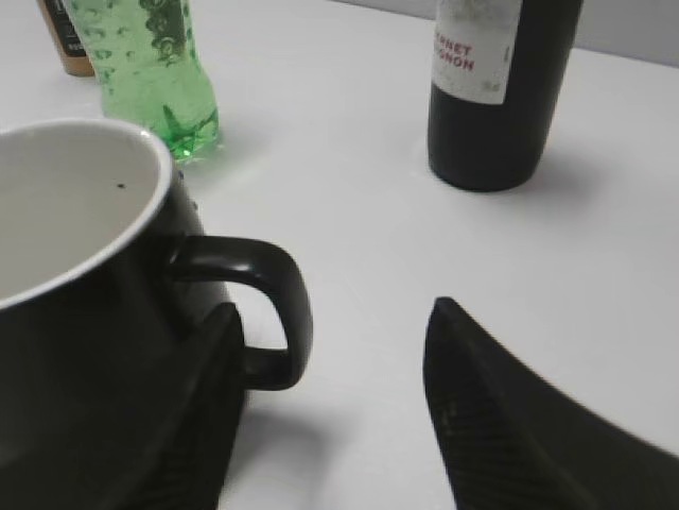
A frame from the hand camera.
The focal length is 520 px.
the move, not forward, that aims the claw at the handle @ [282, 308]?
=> The move is 0.5 inches to the left and 0.0 inches up.
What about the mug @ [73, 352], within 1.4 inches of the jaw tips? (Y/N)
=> N
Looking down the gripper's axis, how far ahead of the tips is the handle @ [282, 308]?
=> Still 0.6 inches.
